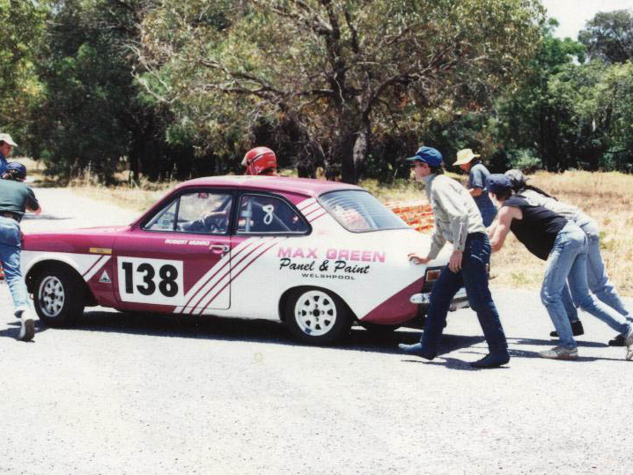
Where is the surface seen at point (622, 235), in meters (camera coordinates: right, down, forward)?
(6.23, -0.04, 18.79)

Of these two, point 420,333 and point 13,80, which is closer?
point 420,333

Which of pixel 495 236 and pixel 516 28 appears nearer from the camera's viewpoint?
pixel 495 236

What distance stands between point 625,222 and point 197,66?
11.4 meters

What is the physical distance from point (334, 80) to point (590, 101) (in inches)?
1605

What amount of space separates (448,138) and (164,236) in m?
49.3

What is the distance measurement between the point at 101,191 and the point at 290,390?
1247 inches

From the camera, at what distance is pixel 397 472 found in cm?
496

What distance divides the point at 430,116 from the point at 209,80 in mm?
6194

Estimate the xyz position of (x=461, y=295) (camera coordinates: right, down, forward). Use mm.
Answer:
(1348, 539, 8529)

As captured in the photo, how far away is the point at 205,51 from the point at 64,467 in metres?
20.2

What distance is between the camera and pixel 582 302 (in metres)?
8.46

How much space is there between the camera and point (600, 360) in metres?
8.11

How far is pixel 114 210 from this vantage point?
92.6 ft

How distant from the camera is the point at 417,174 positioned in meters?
8.01

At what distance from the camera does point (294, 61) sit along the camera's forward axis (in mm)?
23431

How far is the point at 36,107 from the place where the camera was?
46686 millimetres

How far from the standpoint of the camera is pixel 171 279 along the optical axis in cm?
884

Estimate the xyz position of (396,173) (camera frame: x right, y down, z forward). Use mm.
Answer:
(4140, -3323, 47431)

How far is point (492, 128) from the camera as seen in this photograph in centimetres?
6546

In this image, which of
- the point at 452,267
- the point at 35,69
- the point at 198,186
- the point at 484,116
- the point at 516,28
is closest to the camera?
the point at 452,267

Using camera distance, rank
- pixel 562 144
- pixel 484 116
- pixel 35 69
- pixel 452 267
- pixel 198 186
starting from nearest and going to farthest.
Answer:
pixel 452 267, pixel 198 186, pixel 35 69, pixel 484 116, pixel 562 144
